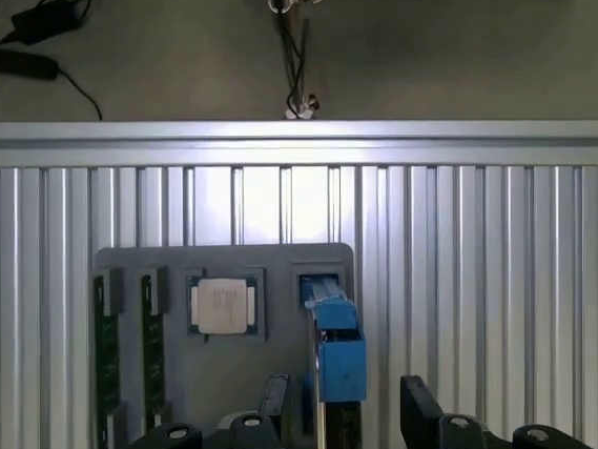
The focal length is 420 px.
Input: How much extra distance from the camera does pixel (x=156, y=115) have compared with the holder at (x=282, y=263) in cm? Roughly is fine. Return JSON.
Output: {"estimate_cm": 86}
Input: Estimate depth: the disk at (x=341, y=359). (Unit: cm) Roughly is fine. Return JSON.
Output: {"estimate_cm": 18}
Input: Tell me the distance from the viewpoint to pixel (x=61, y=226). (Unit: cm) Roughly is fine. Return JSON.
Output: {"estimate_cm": 34}
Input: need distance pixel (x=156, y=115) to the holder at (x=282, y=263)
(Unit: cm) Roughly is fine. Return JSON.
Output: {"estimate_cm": 101}
